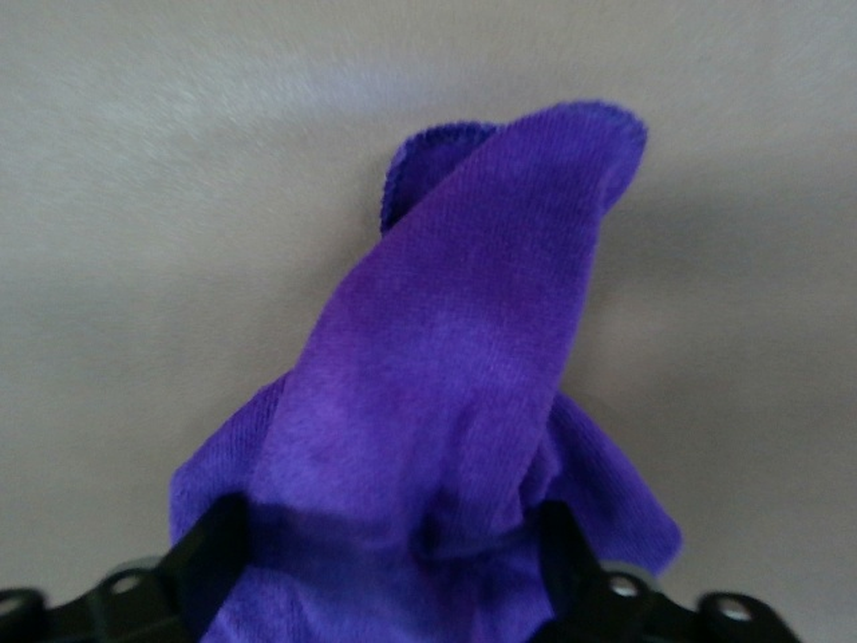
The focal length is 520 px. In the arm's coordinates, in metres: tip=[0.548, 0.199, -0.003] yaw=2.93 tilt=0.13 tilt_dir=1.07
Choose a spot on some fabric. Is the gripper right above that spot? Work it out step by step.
Fabric: pixel (393, 549)
Spot straight below the gripper: (397, 512)
Gap right in the picture ≈ 0.001 m
Gap up in the picture ≈ 0.013 m (measured parallel to the ground, though from here the point appears below the landing spot)
Picture right, in the arm's axes = (cos(yaw), sin(yaw)) = (cos(2.93), sin(2.93)) = (-0.978, 0.210)
Picture up, in the arm's axes = (-sin(yaw), cos(yaw)) = (-0.210, -0.978)
Move = gap right × picture right + gap up × picture up = 0.001 × (-0.978, 0.210) + 0.013 × (-0.210, -0.978) = (-0.004, -0.013) m
Goal = tip + move = (0.548, 0.199) + (-0.004, -0.013) = (0.544, 0.186) m
Length of the move = √((-0.004)² + (-0.013)²) = 0.014 m
Lined up (within 0.02 m)? 0.014 < 0.02, so yes
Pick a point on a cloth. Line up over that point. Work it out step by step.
Cloth: pixel (468, 377)
Spot straight below the gripper: (397, 512)
Gap right in the picture ≈ 0.021 m
Gap up in the picture ≈ 0.057 m
Picture right, in the arm's axes = (cos(yaw), sin(yaw)) = (cos(2.93), sin(2.93)) = (-0.978, 0.210)
Picture up, in the arm's axes = (-sin(yaw), cos(yaw)) = (-0.210, -0.978)
Move = gap right × picture right + gap up × picture up = 0.021 × (-0.978, 0.210) + 0.057 × (-0.210, -0.978) = (-0.033, -0.051) m
Goal = tip + move = (0.548, 0.199) + (-0.033, -0.051) = (0.515, 0.148) m
Length of the move = √((-0.033)² + (-0.051)²) = 0.061 m
Lined up before moving (within 0.02 m)? 0.061 ≥ 0.02, so no
